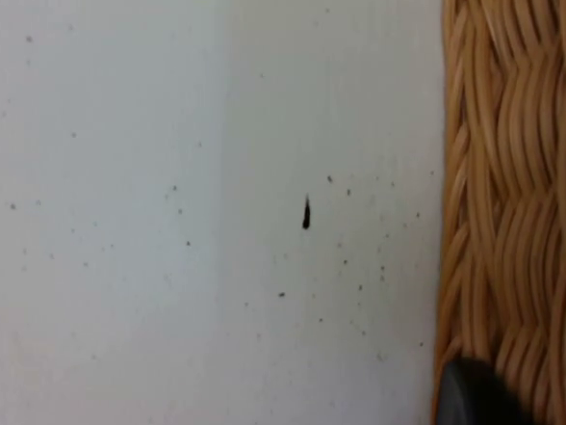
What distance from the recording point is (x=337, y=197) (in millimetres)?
131

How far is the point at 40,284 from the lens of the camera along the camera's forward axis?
0.328ft

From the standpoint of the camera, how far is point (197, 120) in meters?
0.12

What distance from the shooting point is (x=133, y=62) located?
0.360 feet

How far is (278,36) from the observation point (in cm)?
12.6

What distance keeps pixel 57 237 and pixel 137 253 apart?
14 mm

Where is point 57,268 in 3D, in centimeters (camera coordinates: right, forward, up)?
(-3.8, 10.1, -1.0)

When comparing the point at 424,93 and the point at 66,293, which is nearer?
the point at 66,293

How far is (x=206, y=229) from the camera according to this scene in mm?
115

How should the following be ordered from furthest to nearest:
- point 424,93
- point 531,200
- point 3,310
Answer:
point 424,93
point 531,200
point 3,310

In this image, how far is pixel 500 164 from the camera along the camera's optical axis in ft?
0.41

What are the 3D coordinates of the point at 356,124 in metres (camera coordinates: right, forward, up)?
(0.017, 0.134, 0.020)

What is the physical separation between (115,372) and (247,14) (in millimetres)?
74

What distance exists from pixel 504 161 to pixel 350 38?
44 millimetres

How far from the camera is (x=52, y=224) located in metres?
0.10

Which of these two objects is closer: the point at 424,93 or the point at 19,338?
the point at 19,338

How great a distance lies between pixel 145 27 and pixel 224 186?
3.3 centimetres

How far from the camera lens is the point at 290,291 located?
0.408ft

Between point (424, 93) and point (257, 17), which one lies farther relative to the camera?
point (424, 93)

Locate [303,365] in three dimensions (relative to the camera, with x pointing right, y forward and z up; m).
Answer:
(0.004, 0.125, -0.033)

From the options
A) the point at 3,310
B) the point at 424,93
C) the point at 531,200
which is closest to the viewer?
the point at 3,310

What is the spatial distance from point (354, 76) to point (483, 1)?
32 millimetres
